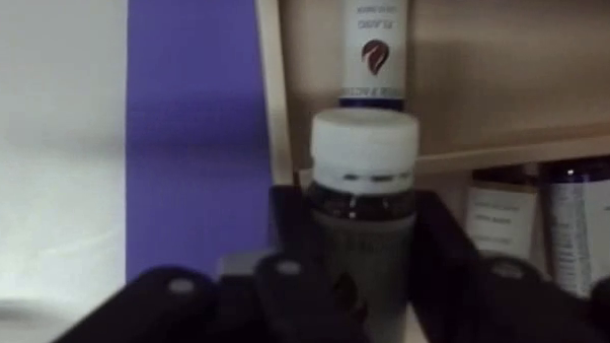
measured depth of the spot at 553,91 (millimeters):
304
depth reading for the spot at 360,208 (millimeters):
155
the spot at 553,91 / the spot at 167,245 distance (millimeters):
163
